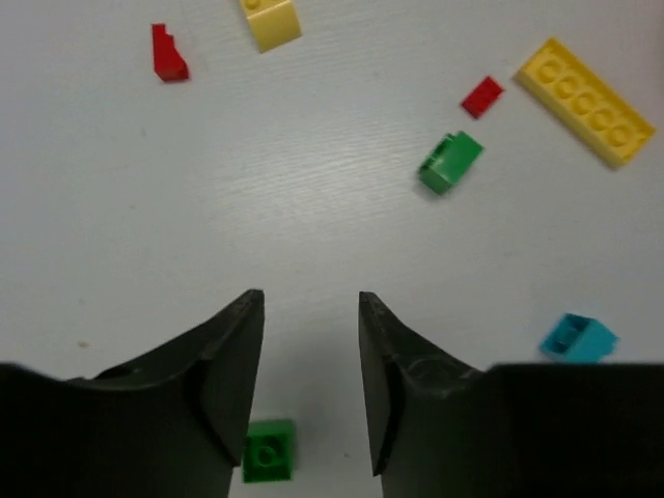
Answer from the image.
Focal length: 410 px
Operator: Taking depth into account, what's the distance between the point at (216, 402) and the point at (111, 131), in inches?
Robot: ~10.4 inches
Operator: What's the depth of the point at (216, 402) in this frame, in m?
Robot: ~0.084 meters
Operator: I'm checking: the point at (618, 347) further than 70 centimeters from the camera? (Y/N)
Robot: N
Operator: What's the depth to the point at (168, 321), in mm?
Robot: ~281 millimeters
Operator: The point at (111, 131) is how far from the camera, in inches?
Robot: ~11.2 inches
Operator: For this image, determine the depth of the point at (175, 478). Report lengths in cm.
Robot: ~6.9 centimeters
